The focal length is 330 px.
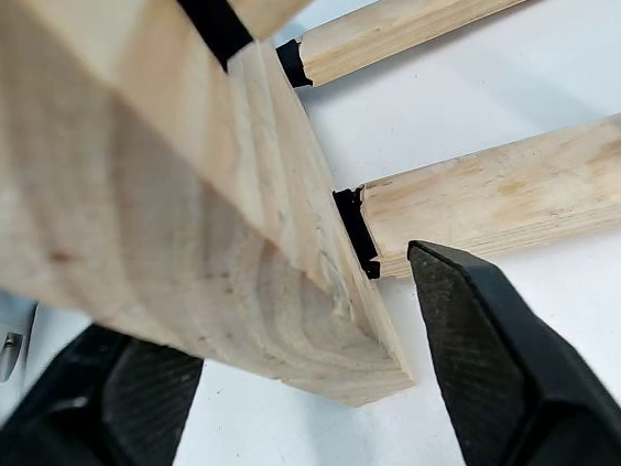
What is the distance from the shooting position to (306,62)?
0.21 m

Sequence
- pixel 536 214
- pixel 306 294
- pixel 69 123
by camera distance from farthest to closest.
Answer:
1. pixel 536 214
2. pixel 306 294
3. pixel 69 123

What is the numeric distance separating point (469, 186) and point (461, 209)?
11 mm

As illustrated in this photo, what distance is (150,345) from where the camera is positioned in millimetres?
63

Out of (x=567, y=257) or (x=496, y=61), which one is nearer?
(x=567, y=257)

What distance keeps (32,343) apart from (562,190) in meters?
0.28

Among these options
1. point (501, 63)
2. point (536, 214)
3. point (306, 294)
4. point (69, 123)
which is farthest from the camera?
point (501, 63)

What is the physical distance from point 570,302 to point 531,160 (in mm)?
52

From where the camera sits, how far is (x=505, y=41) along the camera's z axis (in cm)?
19.9

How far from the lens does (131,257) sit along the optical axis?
0.05m

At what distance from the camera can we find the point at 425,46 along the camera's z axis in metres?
0.22

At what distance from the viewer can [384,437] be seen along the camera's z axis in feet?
0.38

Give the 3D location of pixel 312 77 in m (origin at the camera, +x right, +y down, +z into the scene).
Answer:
(0.001, -0.099, 0.215)

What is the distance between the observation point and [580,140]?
0.398 feet

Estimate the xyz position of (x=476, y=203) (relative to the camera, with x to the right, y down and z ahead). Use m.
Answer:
(0.061, -0.011, 0.123)

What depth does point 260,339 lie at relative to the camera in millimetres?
68

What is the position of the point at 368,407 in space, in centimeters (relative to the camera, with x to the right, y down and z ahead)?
(2.1, 6.4, 12.2)

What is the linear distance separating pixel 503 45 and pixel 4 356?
1.094 ft

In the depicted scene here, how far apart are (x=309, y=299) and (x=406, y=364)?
3.09 inches

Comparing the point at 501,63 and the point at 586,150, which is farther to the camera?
the point at 501,63

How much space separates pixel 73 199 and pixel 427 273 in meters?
0.08

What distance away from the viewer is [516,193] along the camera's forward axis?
0.12m

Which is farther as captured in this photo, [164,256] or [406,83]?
[406,83]
